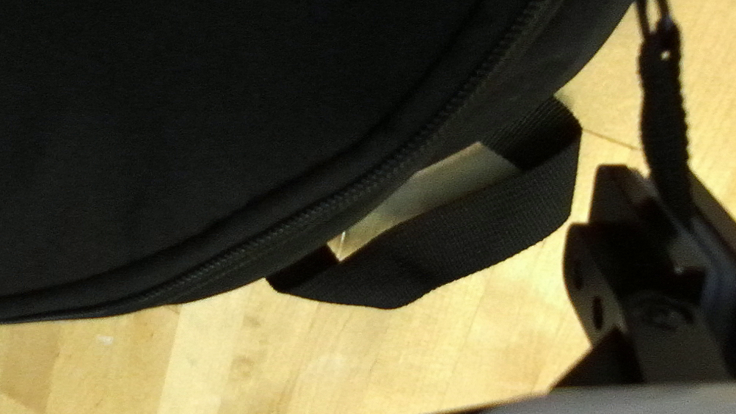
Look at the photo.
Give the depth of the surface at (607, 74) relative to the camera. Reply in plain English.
In this image, the depth of the surface at (607, 74) is roughly 24.3 cm.

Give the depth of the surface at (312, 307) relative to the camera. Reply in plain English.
In this image, the depth of the surface at (312, 307) is roughly 30.1 cm.

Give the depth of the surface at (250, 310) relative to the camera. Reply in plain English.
In this image, the depth of the surface at (250, 310) is roughly 31.1 cm.

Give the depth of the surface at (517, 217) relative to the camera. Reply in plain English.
In this image, the depth of the surface at (517, 217) is roughly 25.0 cm.

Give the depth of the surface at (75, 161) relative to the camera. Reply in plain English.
In this image, the depth of the surface at (75, 161) is roughly 19.2 cm.

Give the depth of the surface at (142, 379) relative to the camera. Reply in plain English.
In this image, the depth of the surface at (142, 379) is roughly 33.9 cm.

